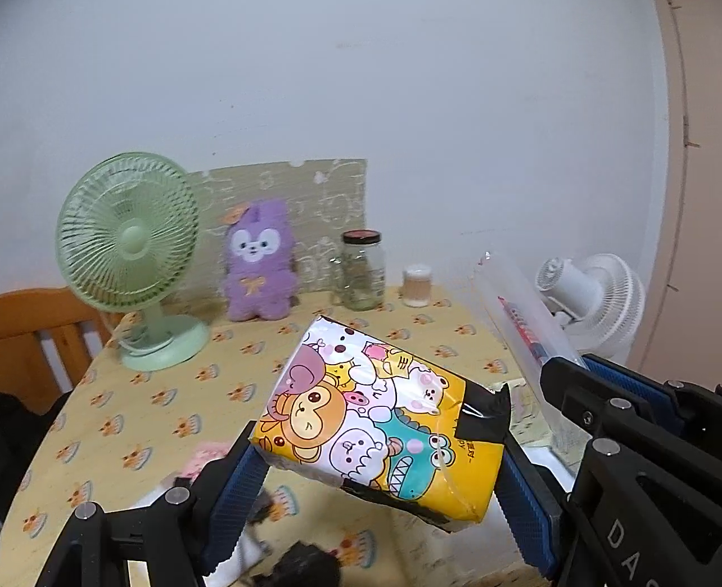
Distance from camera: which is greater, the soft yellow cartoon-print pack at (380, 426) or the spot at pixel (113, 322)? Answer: The spot at pixel (113, 322).
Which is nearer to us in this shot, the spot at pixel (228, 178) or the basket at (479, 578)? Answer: The basket at (479, 578).
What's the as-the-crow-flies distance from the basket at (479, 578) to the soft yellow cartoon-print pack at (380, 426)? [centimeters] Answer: Around 11.4 cm.
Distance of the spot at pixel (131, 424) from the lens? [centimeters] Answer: Around 35.1 cm.
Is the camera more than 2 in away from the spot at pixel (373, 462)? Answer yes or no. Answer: Yes.
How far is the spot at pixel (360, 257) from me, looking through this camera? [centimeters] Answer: Around 62.7 cm.
